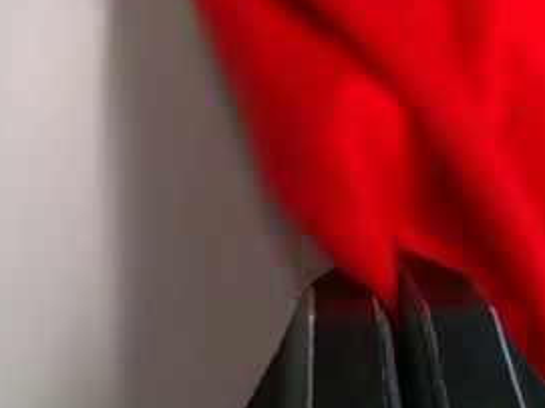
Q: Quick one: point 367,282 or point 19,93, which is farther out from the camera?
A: point 19,93
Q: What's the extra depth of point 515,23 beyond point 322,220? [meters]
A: 0.05 metres
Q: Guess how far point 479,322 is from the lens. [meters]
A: 0.07 metres
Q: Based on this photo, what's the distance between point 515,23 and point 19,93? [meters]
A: 0.09 metres
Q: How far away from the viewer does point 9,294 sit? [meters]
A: 0.10 metres
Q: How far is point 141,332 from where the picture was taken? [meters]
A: 0.11 metres
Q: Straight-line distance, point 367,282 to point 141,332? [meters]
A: 0.04 metres
